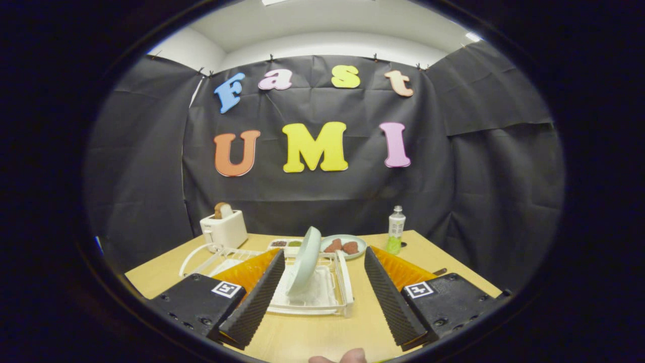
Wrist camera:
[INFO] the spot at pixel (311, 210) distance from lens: 803mm
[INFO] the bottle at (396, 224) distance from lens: 514mm
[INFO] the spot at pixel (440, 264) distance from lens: 372mm
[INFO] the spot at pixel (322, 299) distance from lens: 279mm
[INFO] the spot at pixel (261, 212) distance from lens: 792mm
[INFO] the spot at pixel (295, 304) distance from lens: 252mm
